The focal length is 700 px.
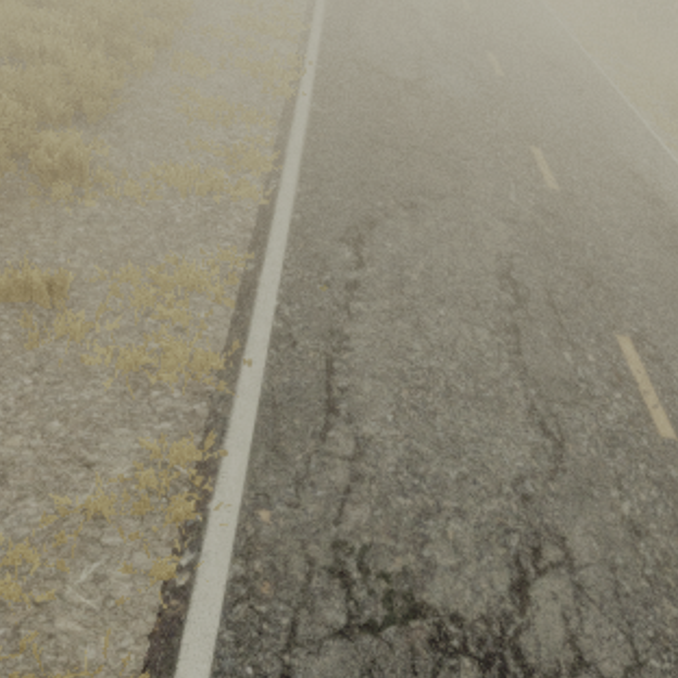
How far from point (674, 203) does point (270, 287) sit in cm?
775

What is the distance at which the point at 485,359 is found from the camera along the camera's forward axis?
242 inches

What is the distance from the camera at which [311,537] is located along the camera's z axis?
174 inches

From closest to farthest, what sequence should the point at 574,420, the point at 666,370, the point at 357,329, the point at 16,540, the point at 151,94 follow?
the point at 16,540 → the point at 574,420 → the point at 357,329 → the point at 666,370 → the point at 151,94

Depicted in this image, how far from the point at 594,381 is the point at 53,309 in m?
4.60

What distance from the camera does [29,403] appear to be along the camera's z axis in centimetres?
511

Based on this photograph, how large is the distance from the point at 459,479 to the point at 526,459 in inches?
25.3

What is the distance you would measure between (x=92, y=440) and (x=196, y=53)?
776 cm

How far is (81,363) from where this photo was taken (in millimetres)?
5495

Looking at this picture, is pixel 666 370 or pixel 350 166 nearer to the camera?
pixel 666 370

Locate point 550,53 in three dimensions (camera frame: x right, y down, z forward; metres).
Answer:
(5.33, -7.11, 16.76)

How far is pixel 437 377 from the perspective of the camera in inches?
230

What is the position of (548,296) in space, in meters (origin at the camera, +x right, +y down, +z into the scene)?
(2.30, -0.46, 7.27)

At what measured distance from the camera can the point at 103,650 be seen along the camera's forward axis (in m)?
3.86

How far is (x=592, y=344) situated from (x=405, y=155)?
402 cm

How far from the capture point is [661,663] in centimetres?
402

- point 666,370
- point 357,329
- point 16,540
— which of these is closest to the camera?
point 16,540

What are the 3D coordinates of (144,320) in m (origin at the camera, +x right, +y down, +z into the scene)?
(-1.49, -0.14, 6.01)

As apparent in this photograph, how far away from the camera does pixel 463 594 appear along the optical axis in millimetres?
4227

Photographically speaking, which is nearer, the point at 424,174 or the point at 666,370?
the point at 666,370

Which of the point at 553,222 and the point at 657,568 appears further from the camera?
the point at 553,222

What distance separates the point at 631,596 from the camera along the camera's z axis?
438cm

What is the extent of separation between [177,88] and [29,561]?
276 inches
